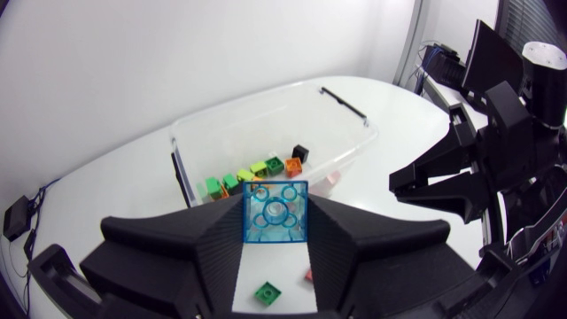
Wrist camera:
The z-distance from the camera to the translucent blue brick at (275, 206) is 10 centimeters.
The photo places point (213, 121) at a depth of 31 centimeters.
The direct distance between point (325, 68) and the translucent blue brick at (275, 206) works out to 83 centimeters.
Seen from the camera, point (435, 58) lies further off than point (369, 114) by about 27 centimeters.
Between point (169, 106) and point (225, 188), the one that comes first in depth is point (225, 188).
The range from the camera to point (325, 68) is 81 centimeters.
